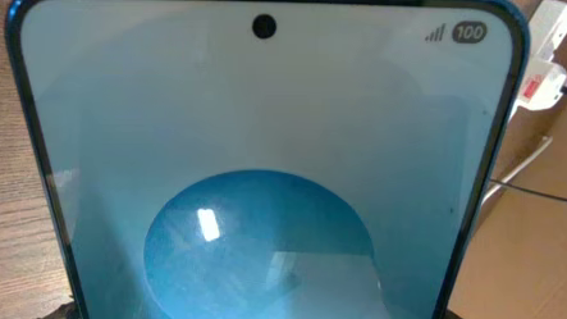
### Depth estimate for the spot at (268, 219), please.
Around 68 mm

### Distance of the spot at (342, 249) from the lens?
Around 71 mm

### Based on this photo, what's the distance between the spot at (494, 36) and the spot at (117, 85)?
Around 51 mm

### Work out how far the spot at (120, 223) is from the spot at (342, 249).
Around 38 mm

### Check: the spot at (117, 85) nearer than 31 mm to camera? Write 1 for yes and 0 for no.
0

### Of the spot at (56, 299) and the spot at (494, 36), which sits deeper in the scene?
The spot at (56, 299)

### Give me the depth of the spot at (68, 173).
Around 63 mm

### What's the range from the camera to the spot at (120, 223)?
Around 67 mm

